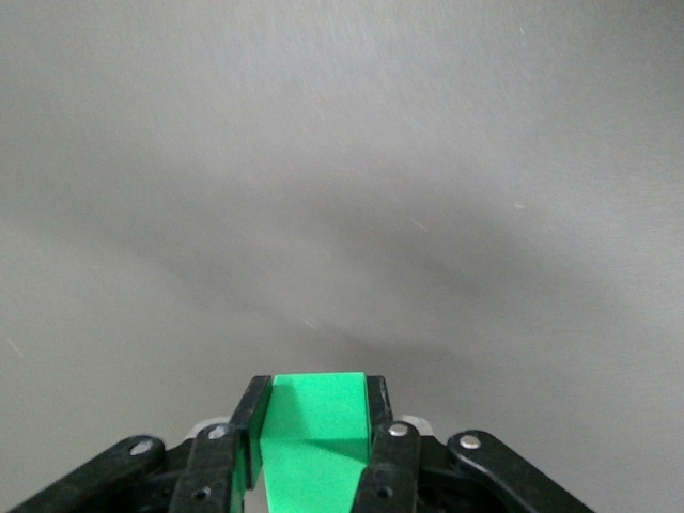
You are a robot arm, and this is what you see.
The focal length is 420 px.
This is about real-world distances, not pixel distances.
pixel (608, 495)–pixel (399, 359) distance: 16.7 centimetres
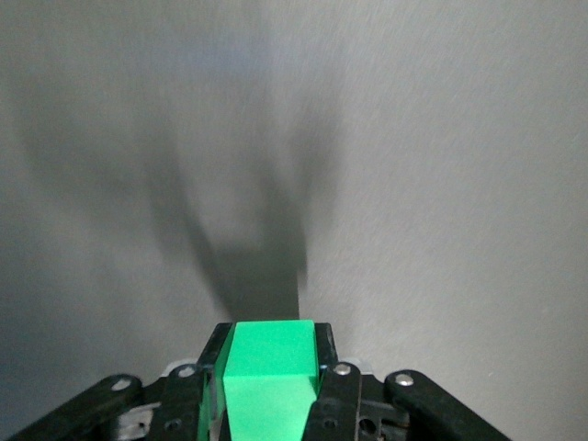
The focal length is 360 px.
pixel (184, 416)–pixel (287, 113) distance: 12.1 centimetres
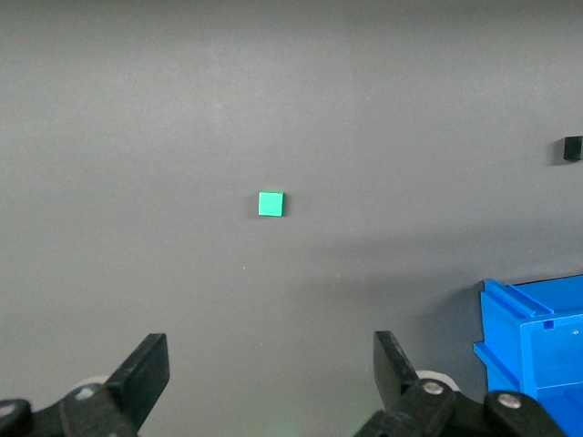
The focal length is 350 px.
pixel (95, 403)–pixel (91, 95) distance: 58.4 centimetres
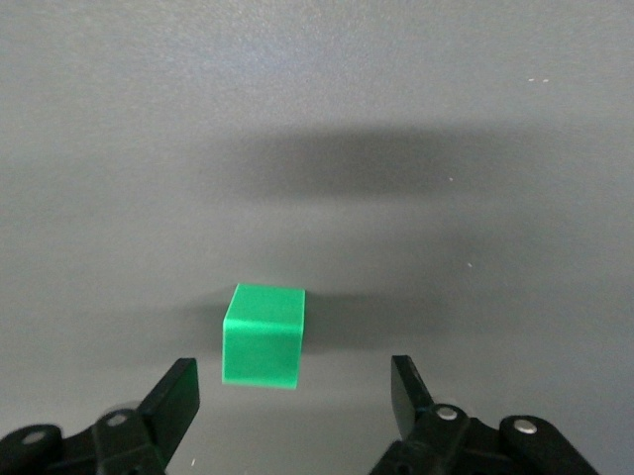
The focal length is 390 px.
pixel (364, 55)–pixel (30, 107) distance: 14.6 centimetres
